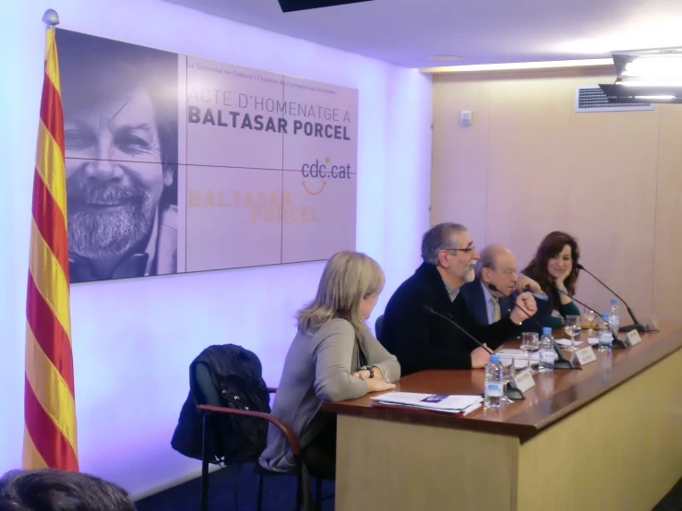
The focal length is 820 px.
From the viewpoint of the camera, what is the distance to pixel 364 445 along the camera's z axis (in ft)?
8.84

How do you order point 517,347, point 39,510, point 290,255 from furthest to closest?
1. point 290,255
2. point 517,347
3. point 39,510

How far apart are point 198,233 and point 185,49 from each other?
96 cm

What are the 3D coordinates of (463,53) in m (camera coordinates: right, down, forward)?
(0.82, -1.35, 5.43)

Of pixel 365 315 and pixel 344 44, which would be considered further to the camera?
pixel 344 44

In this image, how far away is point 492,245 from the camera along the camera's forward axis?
439 centimetres

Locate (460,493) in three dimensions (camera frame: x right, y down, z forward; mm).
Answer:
(371, 740, 2539)

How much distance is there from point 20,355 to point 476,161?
3.97 meters

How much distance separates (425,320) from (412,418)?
2.76ft

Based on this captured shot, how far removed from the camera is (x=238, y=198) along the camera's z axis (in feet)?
15.0

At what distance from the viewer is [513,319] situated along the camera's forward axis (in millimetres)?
3615

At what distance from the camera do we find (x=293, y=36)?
16.3 feet

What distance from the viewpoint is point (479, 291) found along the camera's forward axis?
4.34m

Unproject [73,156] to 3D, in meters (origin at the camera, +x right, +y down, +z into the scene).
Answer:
(-1.18, -0.44, 3.60)

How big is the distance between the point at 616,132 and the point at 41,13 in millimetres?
4001

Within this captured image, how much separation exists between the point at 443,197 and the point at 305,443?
3.87 metres

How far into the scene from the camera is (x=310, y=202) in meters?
5.16

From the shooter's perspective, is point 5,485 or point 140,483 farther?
point 140,483

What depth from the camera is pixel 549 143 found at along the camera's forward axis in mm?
6082

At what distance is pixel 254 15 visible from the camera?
4375mm

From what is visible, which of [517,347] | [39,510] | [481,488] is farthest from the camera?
[517,347]

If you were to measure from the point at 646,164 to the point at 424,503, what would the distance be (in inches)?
154

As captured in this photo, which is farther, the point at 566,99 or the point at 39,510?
the point at 566,99
